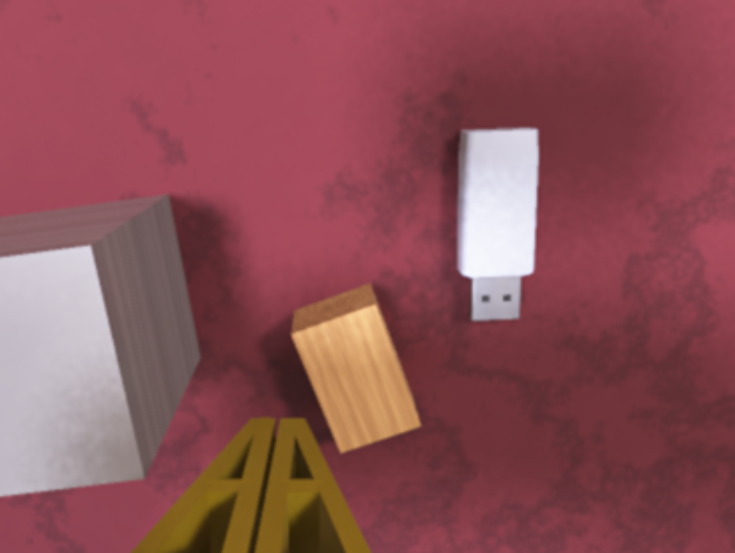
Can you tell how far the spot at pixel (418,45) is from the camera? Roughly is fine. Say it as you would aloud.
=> fifteen centimetres
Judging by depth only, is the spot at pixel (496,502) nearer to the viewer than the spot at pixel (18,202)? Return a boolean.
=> false
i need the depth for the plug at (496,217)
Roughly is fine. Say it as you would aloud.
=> fifteen centimetres
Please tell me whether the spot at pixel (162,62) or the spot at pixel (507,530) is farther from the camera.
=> the spot at pixel (507,530)
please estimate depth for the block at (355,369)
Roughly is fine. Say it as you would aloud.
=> fifteen centimetres
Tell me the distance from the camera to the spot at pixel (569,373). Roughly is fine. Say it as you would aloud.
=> eighteen centimetres
